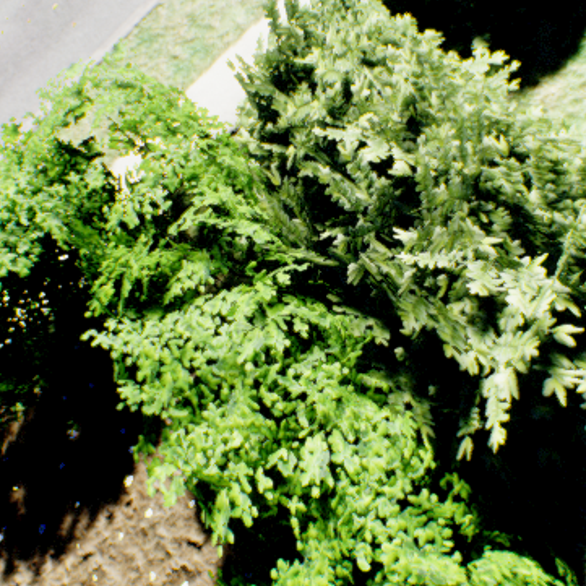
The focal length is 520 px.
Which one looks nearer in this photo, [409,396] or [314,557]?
[314,557]

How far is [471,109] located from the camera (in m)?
3.04

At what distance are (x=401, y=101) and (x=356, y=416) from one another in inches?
89.5

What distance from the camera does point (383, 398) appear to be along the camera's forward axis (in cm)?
334

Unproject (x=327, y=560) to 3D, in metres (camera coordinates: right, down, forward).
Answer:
(0.16, 1.18, 2.40)

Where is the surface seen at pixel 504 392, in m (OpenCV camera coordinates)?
(1.08, 0.49, 2.62)

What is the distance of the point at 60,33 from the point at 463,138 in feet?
27.2

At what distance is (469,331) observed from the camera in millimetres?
2911

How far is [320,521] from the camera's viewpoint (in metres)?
2.45

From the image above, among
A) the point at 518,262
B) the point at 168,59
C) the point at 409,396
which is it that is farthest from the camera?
the point at 168,59

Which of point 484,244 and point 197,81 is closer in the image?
point 484,244

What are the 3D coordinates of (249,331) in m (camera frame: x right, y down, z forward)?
(-0.23, 0.20, 2.88)

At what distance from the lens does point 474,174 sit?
309 centimetres

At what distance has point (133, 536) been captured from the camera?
16.3ft

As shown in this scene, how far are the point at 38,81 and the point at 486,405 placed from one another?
8710 millimetres

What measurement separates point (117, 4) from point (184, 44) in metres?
2.32

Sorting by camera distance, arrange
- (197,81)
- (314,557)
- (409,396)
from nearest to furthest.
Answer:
(314,557) → (409,396) → (197,81)

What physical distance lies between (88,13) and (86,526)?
7.63 m

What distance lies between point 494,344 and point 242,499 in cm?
154

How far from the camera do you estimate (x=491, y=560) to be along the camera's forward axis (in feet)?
8.39

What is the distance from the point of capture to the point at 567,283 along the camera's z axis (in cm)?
276

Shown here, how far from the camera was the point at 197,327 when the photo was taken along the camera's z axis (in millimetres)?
2973

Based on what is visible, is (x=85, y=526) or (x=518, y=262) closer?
(x=518, y=262)
